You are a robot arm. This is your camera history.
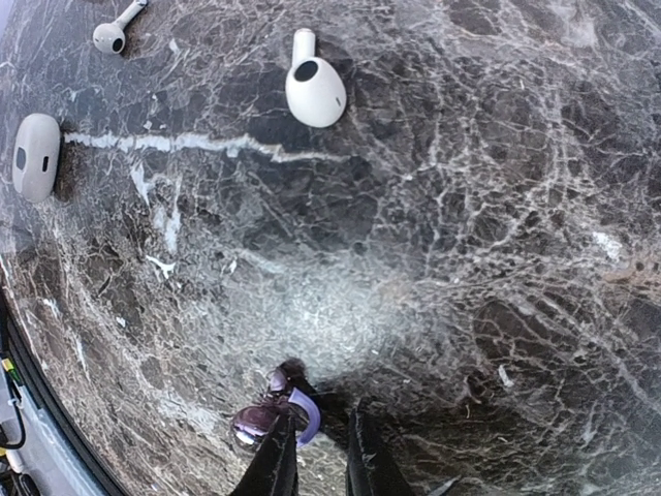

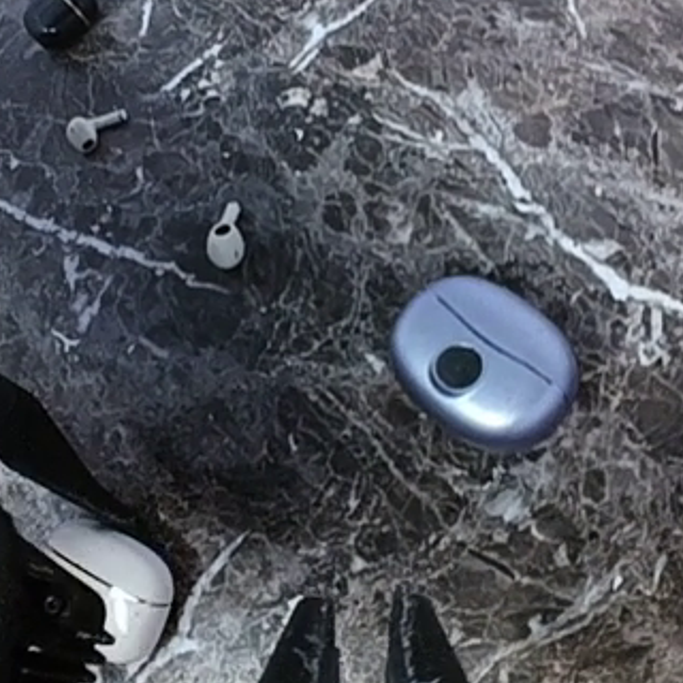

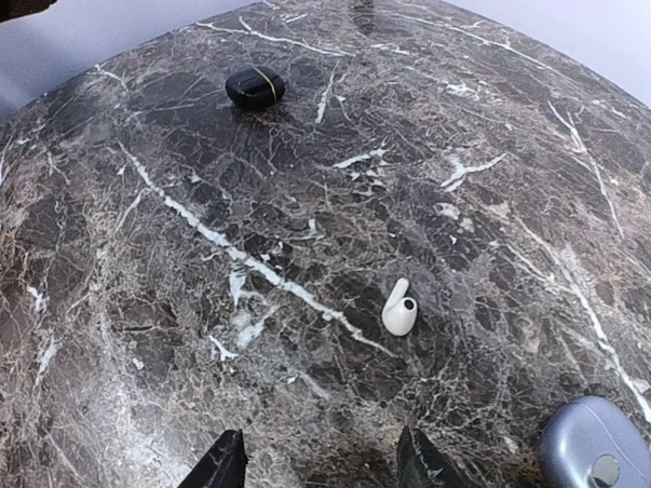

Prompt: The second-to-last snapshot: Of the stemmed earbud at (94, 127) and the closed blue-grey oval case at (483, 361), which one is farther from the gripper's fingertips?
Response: the stemmed earbud

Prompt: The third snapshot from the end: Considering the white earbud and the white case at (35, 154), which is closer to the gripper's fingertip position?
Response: the white earbud

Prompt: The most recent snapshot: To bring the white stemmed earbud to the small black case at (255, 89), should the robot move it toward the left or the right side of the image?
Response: left

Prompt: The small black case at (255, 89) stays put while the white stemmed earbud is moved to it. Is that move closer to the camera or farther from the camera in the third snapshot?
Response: farther

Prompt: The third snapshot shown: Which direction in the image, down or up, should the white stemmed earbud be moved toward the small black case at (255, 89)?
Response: up

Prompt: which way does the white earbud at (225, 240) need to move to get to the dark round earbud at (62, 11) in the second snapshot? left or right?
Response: left

